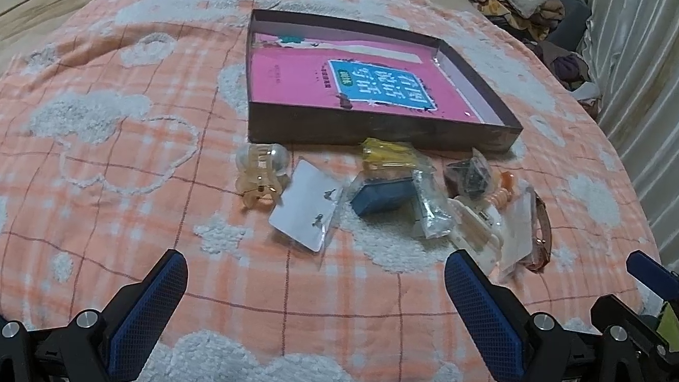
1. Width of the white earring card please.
About 4.2 centimeters.
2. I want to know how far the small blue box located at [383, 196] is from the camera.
About 22.2 centimeters.
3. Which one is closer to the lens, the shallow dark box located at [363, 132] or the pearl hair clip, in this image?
The pearl hair clip.
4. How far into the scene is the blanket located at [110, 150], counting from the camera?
About 22.2 centimeters.
